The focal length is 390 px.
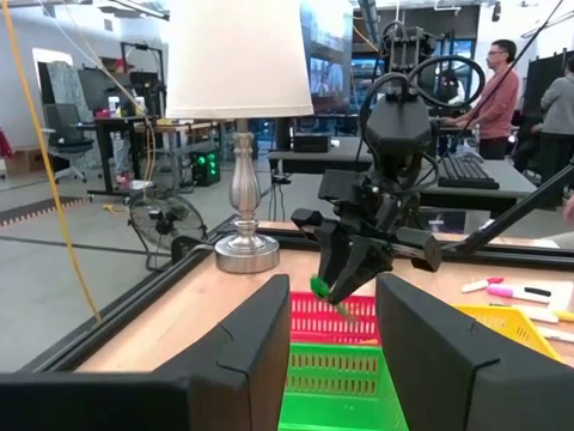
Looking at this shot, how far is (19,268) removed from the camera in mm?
2894

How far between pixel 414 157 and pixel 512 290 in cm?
45.0

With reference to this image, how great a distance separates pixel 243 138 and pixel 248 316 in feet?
2.366

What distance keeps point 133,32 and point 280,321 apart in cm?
647.8

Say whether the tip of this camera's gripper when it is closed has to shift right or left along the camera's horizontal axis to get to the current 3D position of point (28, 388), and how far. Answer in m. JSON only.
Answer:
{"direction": "left", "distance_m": 0.036}

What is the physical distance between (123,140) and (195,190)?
3.273ft

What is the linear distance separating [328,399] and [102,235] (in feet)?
11.916

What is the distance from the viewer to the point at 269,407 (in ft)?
0.245

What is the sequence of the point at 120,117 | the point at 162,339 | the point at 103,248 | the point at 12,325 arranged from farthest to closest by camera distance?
1. the point at 120,117
2. the point at 103,248
3. the point at 12,325
4. the point at 162,339

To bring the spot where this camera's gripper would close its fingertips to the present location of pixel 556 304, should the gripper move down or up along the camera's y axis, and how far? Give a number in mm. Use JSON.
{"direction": "down", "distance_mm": 130}

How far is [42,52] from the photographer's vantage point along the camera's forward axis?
202.72 inches

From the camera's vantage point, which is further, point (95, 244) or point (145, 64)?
point (145, 64)

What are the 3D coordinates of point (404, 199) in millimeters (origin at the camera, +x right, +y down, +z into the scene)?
(127, -17, 415)

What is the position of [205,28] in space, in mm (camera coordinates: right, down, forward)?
(-139, -317, 658)

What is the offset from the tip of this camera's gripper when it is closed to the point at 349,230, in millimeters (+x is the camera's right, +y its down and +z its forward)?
(55, -4, 304)

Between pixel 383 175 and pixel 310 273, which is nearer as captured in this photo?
pixel 383 175

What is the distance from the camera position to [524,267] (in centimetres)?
79.4

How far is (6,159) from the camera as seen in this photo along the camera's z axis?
17.339ft

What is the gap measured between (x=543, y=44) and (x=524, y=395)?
5.526 metres

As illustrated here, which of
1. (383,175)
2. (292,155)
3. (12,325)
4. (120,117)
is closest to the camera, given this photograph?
(383,175)

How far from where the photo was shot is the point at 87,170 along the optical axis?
4762 millimetres

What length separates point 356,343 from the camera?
52.8 cm

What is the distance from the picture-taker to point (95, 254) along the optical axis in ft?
10.345

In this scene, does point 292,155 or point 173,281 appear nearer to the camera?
point 173,281

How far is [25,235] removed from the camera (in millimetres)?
3592

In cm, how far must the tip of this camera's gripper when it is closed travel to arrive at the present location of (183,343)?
49.9

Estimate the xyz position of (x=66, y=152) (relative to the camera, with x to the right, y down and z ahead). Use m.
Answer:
(-2.466, -0.701, 4.341)
